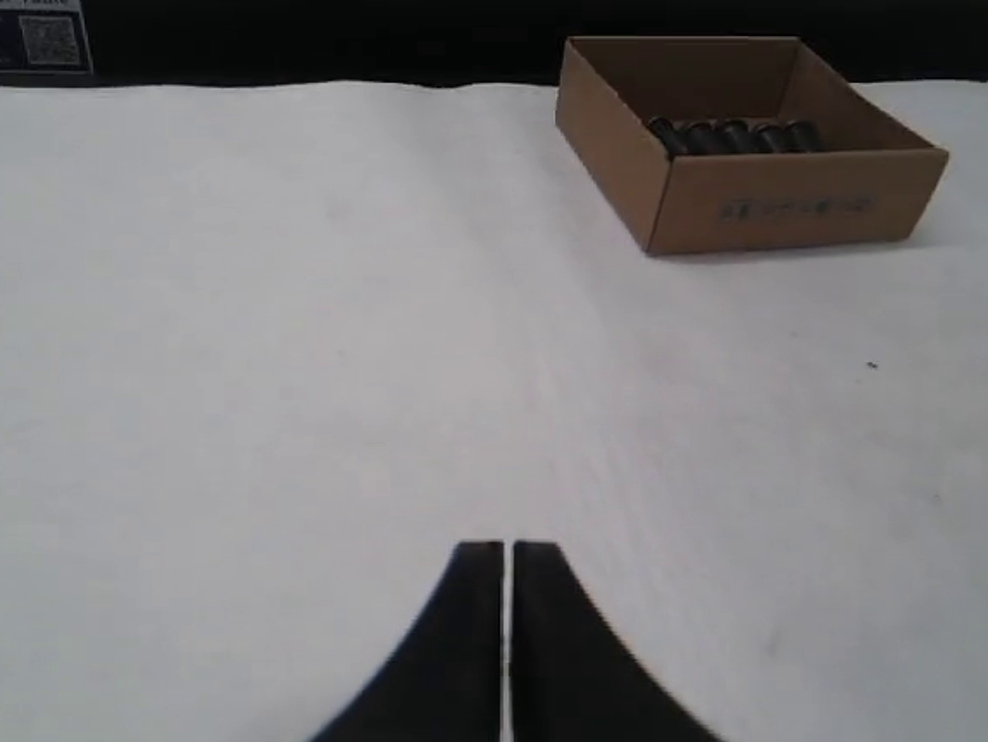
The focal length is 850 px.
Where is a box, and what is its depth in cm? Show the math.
Pixel: (794, 207)
Endpoints: (569, 146), (935, 146)
Size in the image = 935 - 569 = 366 px
Actual size ≈ 18.6 cm
Depth = focal length * actual size / size in the image = 850 * 18.6 / 366 = 43.2 cm
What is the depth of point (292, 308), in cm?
36.5
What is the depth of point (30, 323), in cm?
34.2
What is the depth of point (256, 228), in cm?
41.0
